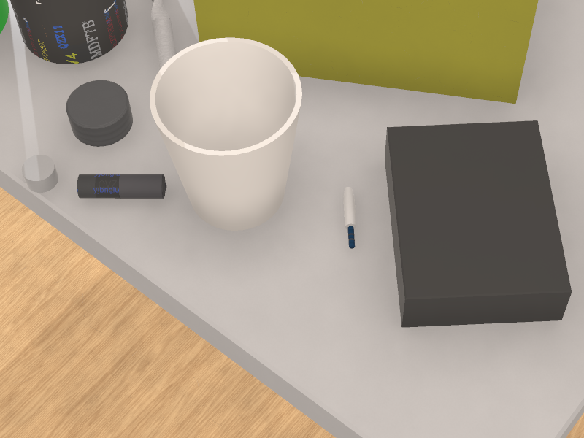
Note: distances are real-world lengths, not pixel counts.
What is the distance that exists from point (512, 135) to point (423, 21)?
0.084 meters

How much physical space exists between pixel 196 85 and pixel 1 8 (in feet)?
0.603

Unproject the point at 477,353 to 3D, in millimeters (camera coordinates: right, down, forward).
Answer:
(99, 72, 609)

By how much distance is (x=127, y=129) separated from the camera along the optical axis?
693 millimetres

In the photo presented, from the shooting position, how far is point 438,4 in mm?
645

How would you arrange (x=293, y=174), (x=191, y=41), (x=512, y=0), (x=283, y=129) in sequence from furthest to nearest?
1. (x=191, y=41)
2. (x=293, y=174)
3. (x=512, y=0)
4. (x=283, y=129)

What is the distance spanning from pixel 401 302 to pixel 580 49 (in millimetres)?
228

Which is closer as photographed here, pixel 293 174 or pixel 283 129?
pixel 283 129

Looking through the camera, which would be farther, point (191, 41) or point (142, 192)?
point (191, 41)

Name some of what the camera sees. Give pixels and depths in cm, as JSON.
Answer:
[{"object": "cylinder", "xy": [99, 113], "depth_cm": 68.1}, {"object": "plug", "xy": [350, 214], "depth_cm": 65.2}]

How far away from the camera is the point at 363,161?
2.235ft

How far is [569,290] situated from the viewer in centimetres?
59.2

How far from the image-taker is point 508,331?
61.6 cm

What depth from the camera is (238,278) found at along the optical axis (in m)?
0.638

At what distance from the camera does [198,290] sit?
635 mm

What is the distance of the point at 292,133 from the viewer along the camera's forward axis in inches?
23.58

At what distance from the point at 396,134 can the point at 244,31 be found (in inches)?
4.70

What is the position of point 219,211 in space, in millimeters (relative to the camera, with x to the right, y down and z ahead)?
(-41, -4, 635)
